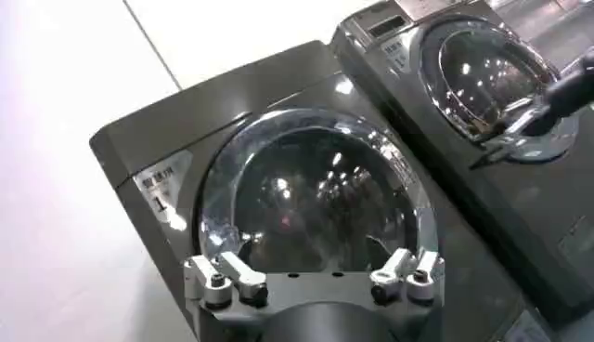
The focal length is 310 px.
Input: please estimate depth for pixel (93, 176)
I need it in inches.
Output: roughly 49.7 inches
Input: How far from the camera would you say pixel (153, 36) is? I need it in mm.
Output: roughly 1587 millimetres
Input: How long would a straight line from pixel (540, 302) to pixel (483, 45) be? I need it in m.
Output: roughly 0.813 metres
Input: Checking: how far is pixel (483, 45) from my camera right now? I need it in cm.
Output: roughly 104.4 centimetres
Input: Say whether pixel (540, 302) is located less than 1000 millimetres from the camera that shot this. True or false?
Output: true
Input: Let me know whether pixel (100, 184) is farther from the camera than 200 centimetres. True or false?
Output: false
